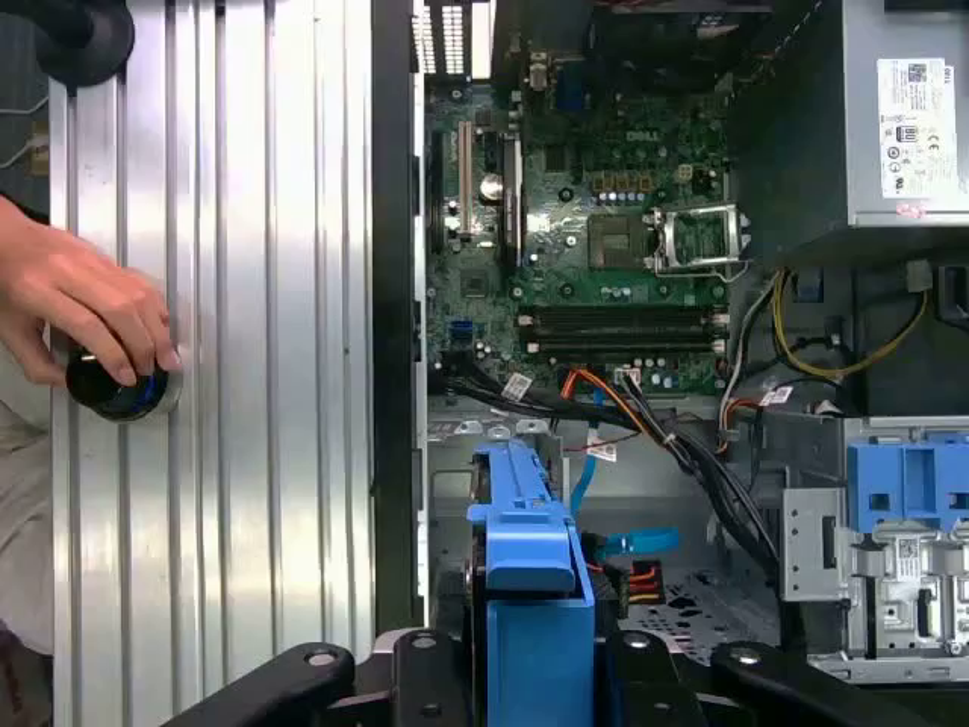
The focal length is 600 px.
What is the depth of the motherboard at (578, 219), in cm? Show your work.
Physical span ≈ 21.1 cm
Edges: (578, 94), (578, 364)
Span in the image = 364 − 94 = 270 px
Distance = focal length × physical span / span in the image = 600 × 21.1 / 270 = 46.9 cm
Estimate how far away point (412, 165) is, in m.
0.311
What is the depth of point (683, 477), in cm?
48.3
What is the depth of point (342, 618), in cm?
47.9
